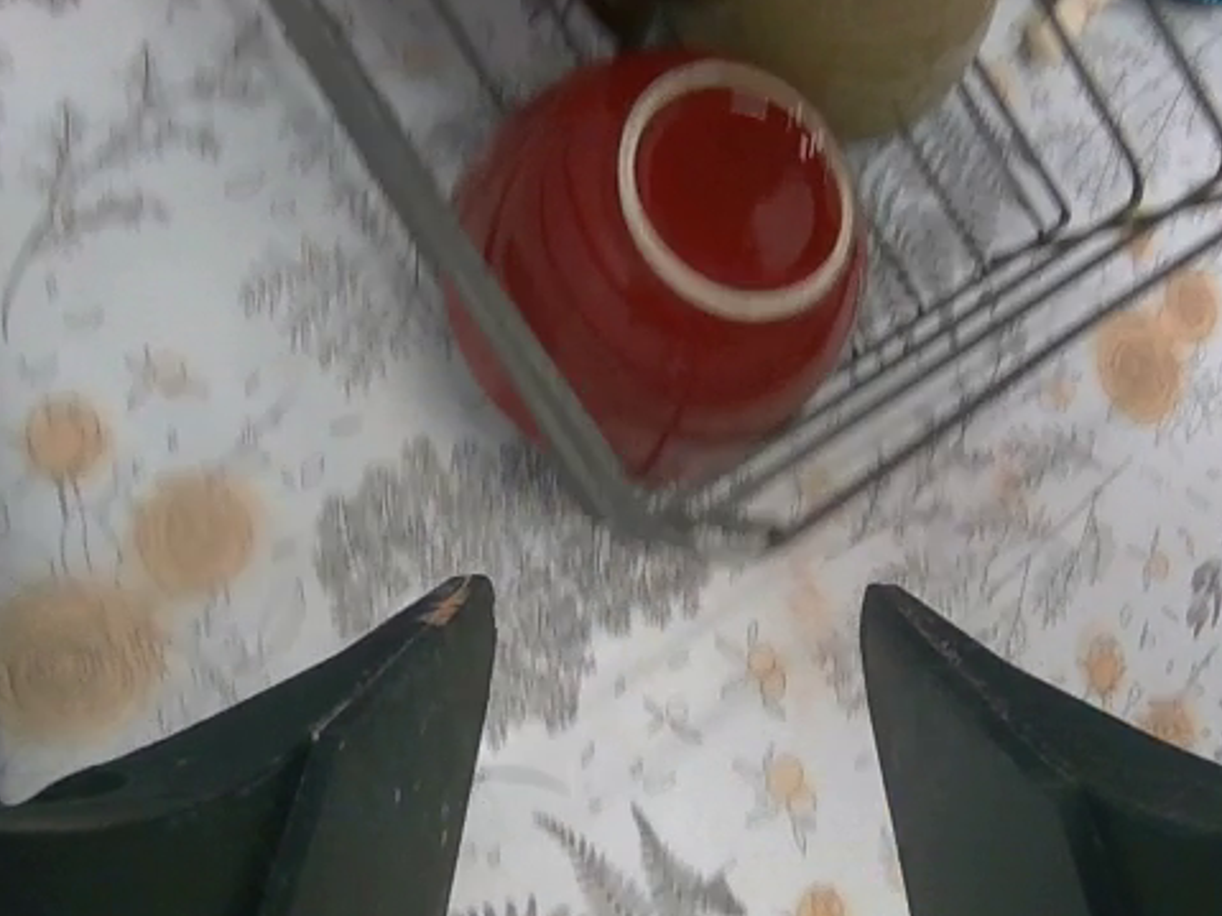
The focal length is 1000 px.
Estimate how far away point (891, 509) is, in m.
0.335
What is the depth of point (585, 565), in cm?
29.4
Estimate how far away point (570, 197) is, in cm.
21.8
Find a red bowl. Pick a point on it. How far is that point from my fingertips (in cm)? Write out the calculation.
Where the fingertips would meet: at (674, 605), depth ≈ 14.9 cm
Red bowl: at (662, 213), depth ≈ 22.0 cm
Ahead = object depth - fingertip depth = 22.0 - 14.9 = 7.1 cm
Right of the fingertips ≈ -0.3 cm
Down from the fingertips ≈ -7.7 cm
Distance = √(ahead² + right² + down²) = √(7.1² + (-0.3)² + (-7.7)²) = 10.5 cm
